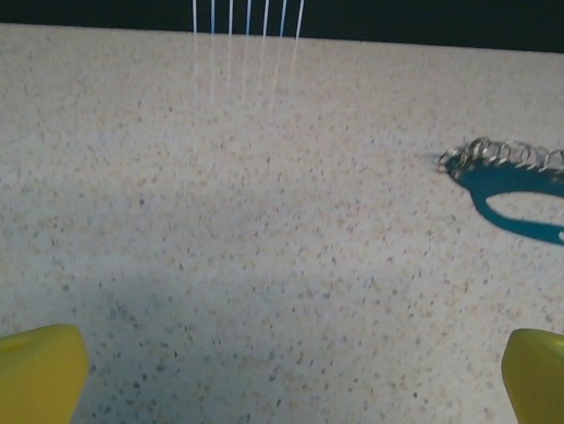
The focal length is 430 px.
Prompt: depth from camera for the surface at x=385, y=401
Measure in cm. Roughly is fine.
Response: 20cm

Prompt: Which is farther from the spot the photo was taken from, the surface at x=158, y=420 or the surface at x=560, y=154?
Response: the surface at x=560, y=154

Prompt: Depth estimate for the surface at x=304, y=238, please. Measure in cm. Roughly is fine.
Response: 27cm

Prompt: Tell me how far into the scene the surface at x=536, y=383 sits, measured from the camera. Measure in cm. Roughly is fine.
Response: 8cm

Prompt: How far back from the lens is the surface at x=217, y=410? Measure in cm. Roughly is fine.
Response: 19cm

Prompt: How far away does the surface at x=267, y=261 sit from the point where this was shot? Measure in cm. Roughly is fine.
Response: 25cm

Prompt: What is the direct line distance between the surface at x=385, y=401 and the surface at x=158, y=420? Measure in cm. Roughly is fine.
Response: 11cm

